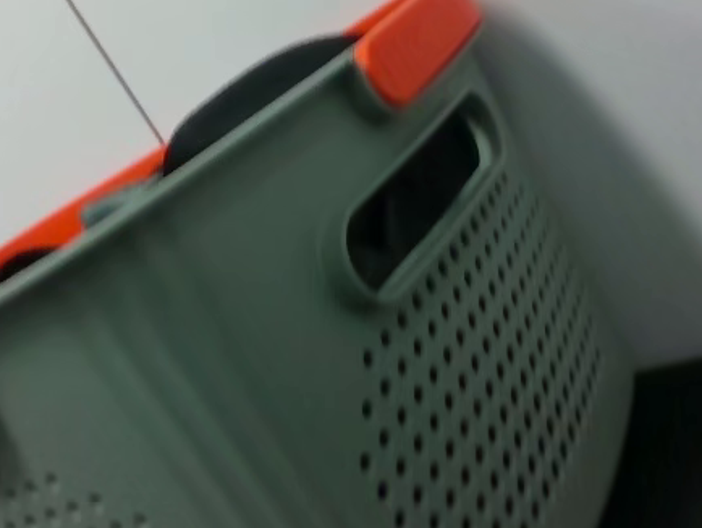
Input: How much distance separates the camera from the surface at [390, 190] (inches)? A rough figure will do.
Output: The depth is 12 inches.
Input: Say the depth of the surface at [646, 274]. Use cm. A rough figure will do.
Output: Somewhere near 44 centimetres.
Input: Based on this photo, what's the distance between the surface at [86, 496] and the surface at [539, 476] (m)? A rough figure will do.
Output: It comes to 0.15 metres.
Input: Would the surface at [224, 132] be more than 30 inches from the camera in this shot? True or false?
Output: false
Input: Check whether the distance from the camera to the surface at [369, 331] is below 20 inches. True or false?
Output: true
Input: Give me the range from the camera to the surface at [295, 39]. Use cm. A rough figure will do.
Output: That's 47 centimetres.
